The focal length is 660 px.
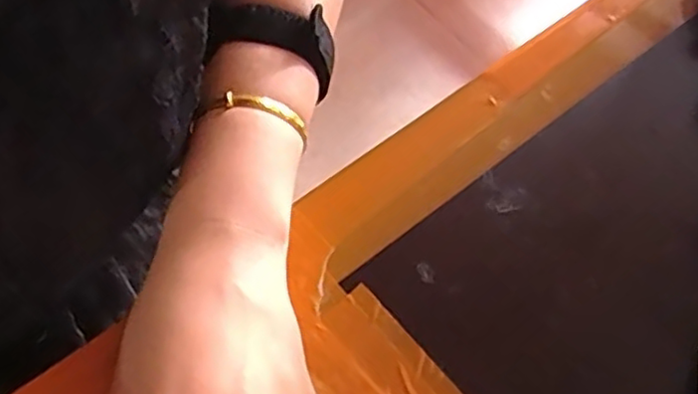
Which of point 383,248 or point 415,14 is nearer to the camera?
point 383,248

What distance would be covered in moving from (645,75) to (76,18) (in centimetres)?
31.0

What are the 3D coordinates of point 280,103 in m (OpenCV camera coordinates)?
(-0.031, -0.042, 0.298)

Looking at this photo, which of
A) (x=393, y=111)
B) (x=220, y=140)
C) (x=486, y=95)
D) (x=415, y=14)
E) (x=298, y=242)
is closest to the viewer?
(x=220, y=140)

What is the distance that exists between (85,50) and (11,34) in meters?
0.025

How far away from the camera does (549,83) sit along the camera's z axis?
36.7 cm

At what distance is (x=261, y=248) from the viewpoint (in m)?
0.271

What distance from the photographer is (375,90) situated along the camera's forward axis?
1277mm

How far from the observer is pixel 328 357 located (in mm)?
284

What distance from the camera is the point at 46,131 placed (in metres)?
0.223

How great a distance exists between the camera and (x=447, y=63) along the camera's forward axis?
131.3 centimetres

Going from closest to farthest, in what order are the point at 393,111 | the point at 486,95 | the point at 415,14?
the point at 486,95
the point at 393,111
the point at 415,14

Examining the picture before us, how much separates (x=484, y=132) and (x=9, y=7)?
0.231m

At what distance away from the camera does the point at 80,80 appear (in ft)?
0.717

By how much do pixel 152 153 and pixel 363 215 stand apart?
105 millimetres

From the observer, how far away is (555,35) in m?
0.383

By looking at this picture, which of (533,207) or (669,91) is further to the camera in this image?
(669,91)

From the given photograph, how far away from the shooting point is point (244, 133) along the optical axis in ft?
0.926

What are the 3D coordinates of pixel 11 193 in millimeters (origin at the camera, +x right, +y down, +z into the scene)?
(-118, -1, 229)

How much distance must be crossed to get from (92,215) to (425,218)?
0.152 m

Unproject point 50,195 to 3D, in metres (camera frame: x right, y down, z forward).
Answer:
(-0.110, -0.001, 0.242)

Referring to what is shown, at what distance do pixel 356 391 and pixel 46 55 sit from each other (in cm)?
17.6

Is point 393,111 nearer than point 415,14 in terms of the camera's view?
Yes
